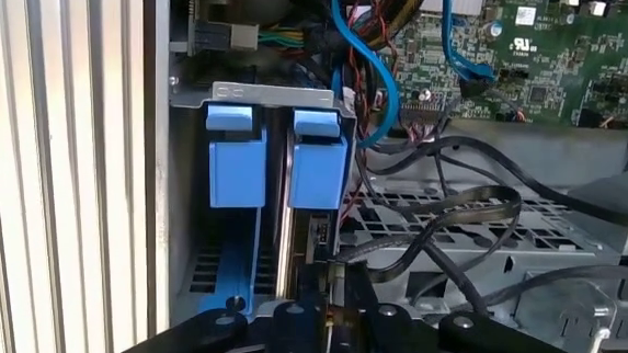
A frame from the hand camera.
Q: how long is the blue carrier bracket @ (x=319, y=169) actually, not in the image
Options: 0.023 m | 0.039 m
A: 0.039 m
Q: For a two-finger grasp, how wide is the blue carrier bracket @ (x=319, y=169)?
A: 0.021 m
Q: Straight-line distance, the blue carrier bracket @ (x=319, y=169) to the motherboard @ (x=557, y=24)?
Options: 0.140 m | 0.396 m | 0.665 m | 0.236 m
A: 0.236 m
